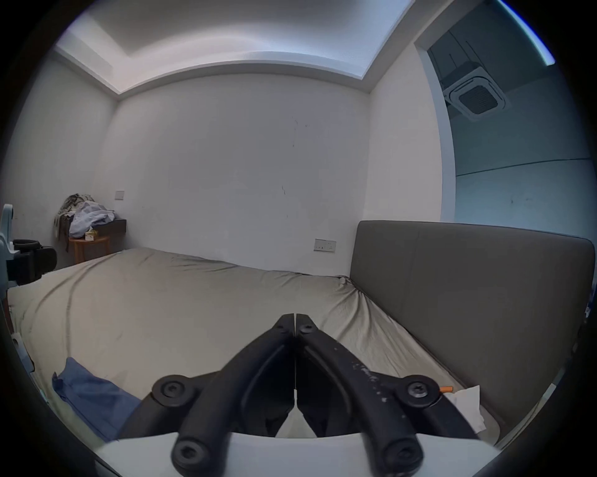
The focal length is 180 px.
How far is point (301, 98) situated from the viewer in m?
1.270

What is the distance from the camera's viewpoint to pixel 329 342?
0.074m

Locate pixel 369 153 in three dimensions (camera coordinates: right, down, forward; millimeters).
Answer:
(624, -758, 1365)

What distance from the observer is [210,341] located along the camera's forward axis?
46.7 cm

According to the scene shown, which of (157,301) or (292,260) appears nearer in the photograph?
(157,301)

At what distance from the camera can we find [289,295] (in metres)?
0.958

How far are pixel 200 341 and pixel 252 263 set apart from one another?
3.095 feet

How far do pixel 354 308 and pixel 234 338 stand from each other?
630 millimetres

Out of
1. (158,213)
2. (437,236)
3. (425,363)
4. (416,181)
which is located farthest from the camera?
(158,213)

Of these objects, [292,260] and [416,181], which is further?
[292,260]

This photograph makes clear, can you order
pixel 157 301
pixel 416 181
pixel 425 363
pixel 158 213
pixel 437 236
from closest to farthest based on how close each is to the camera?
pixel 425 363, pixel 437 236, pixel 157 301, pixel 416 181, pixel 158 213

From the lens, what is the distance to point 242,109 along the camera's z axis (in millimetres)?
1236

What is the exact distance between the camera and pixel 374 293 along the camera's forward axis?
960mm

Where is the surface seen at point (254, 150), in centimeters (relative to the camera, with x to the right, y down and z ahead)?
(-36.4, -72.0, 129.3)

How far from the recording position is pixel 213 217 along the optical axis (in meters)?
1.319

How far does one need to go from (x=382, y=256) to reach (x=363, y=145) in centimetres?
102.8

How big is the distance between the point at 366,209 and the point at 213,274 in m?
1.255

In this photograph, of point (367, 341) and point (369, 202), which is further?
point (369, 202)

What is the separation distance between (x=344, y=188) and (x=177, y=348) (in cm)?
146.1

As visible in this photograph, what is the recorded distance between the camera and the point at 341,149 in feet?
4.428

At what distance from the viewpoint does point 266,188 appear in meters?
1.336

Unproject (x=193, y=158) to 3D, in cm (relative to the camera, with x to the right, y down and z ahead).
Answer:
(-90.8, -70.0, 124.7)

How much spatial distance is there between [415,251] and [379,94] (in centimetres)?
143.8
